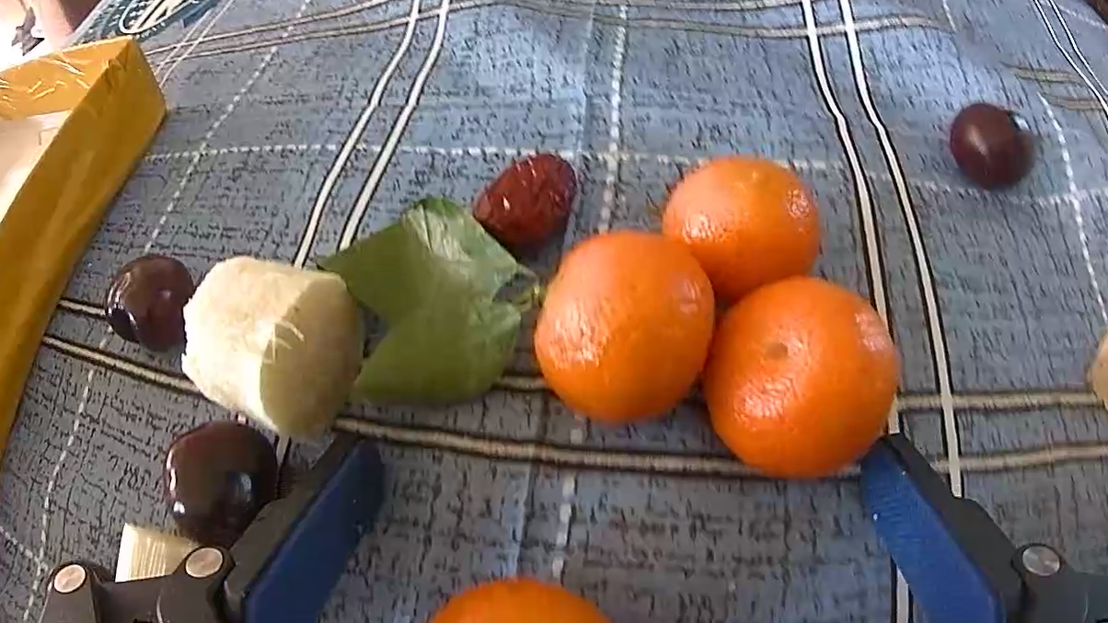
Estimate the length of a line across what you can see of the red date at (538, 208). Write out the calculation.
Real size ≈ 2.0 cm
Opposite edges: (502, 172), (562, 231)
Size in pixels = √((562 - 502)² + (231 - 172)²) = 84 px
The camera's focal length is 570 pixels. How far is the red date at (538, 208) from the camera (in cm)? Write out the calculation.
Distance from the camera = focal length · real size / size in pixels = 570 · 2.0 / 84 = 13.6 cm
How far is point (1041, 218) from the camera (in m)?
0.147
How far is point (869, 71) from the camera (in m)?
0.179
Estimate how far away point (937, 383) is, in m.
0.118
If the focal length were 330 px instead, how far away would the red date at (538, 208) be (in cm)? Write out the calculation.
Distance from the camera = focal length · real size / size in pixels = 330 · 2.0 / 84 = 7.9 cm
